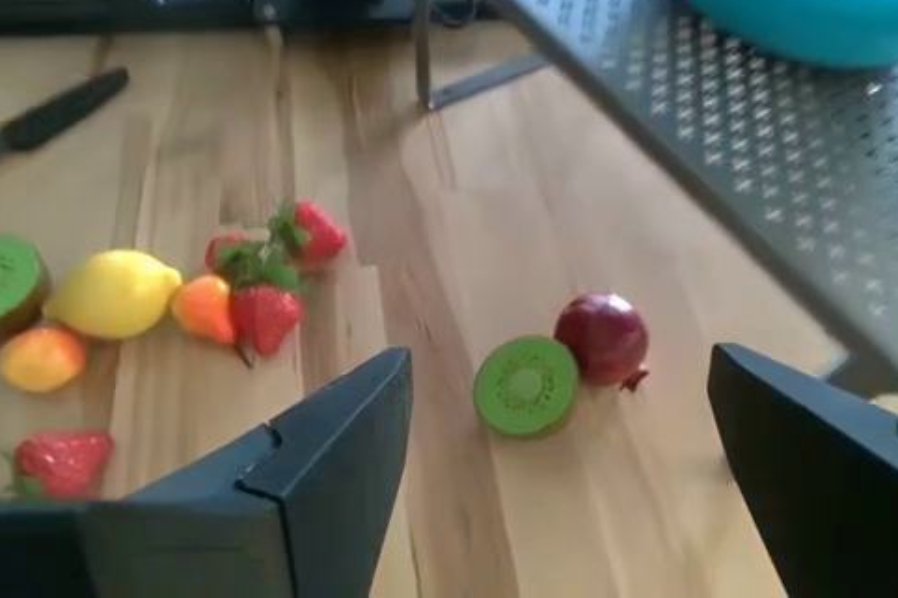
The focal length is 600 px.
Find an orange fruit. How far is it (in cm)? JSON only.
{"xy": [41, 354], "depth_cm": 27.2}
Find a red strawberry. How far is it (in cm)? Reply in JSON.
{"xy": [62, 459], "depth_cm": 24.9}
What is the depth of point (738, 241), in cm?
22.6
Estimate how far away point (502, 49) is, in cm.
46.6
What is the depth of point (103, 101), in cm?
38.9
